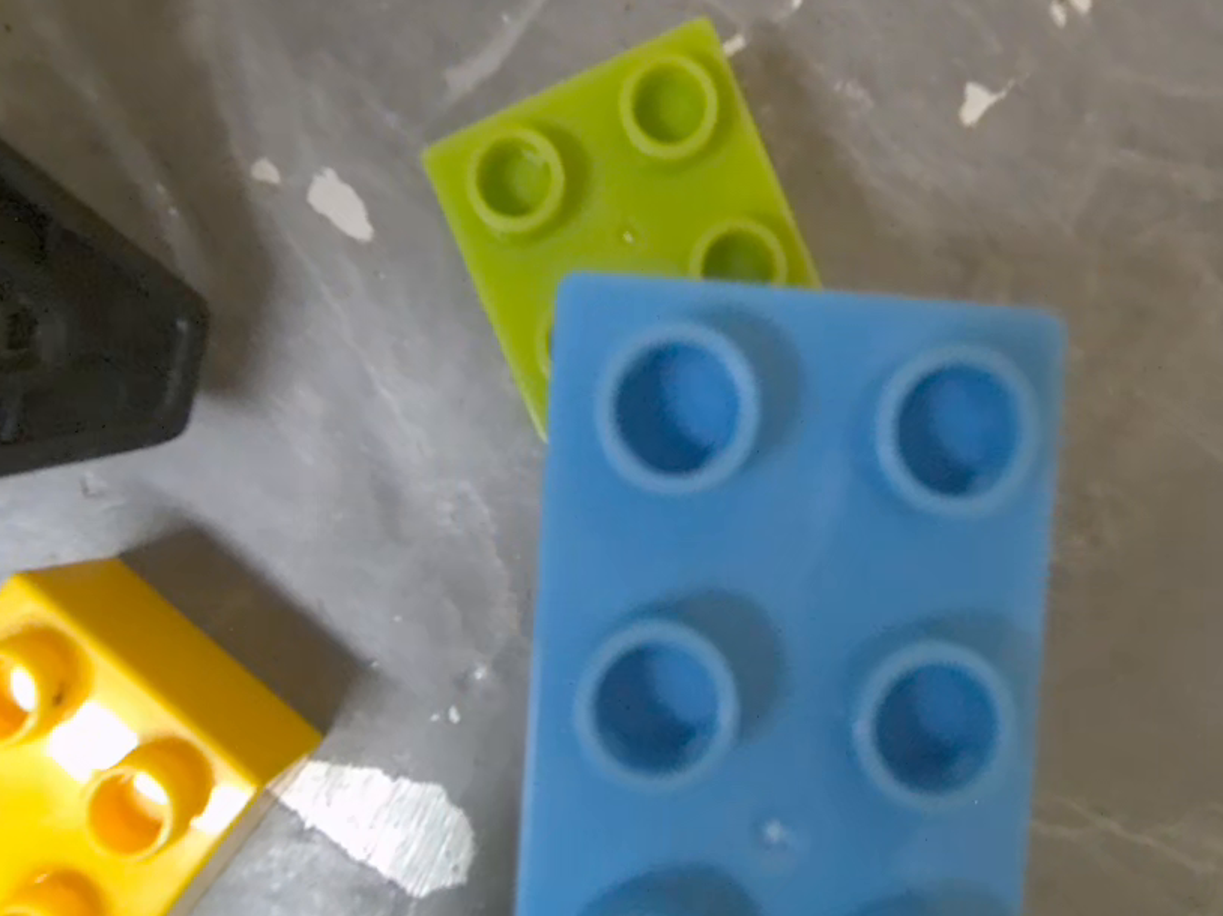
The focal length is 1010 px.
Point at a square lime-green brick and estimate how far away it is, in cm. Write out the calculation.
Pixel: (615, 176)
Endpoints: (478, 290), (766, 154)
Size in the image = sqrt((766 - 478)^2 + (290 - 154)^2) = 318 px
True size: about 3.1 cm
Depth = focal length * true size / size in the image = 1010 * 3.1 / 318 = 9.8 cm
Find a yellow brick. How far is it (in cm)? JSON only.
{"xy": [63, 784], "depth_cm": 10.0}
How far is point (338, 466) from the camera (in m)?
0.120
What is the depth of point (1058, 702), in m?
0.123
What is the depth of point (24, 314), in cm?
9.7
